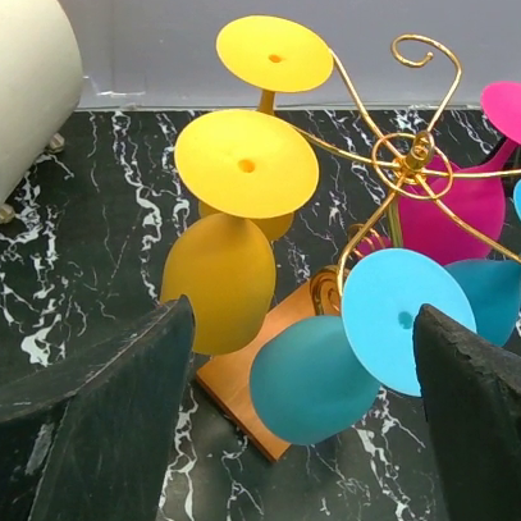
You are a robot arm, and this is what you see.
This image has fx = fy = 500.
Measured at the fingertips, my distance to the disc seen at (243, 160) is 13.3 cm.
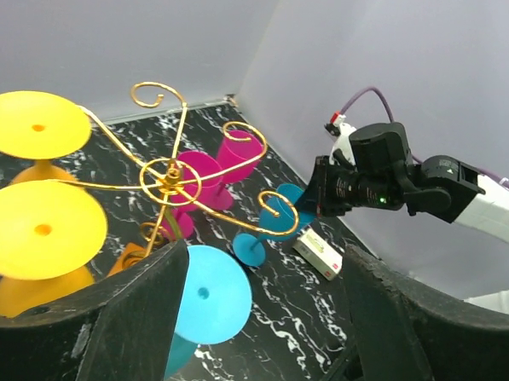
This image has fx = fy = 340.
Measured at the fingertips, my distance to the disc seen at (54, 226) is 15.2 cm.
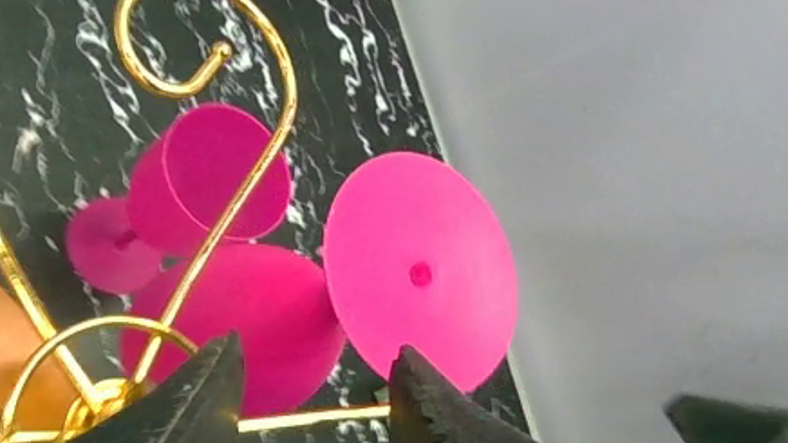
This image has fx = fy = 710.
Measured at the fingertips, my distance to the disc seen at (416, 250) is 7.7 cm.
